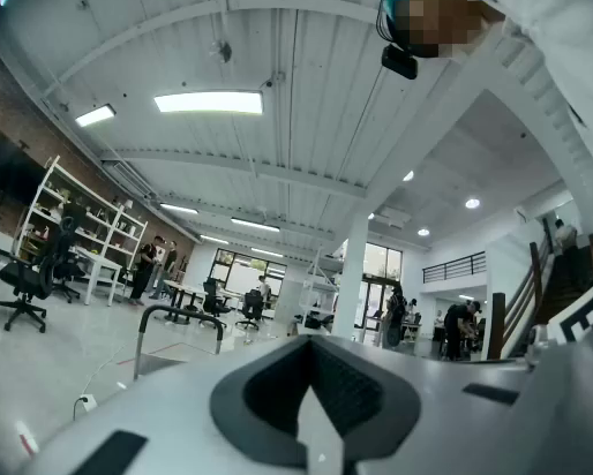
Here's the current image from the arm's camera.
| measured depth of the handle at [179, 311] (m) | 0.93 |
| larger camera distance the spot at pixel [441, 268] or the spot at pixel [322, 215] | spot at pixel [441, 268] |
| spatial distance the handle at [179, 311] to the spot at pixel [362, 304] (m) | 5.45 |
| the spot at pixel [232, 173] distance from viewpoint (m) | 2.91 |
| the spot at pixel [362, 304] camera depth (m) | 5.19 |
| the spot at pixel [422, 149] z distance from camera (m) | 1.33 |
| measured depth of the spot at pixel [374, 165] (m) | 2.03 |
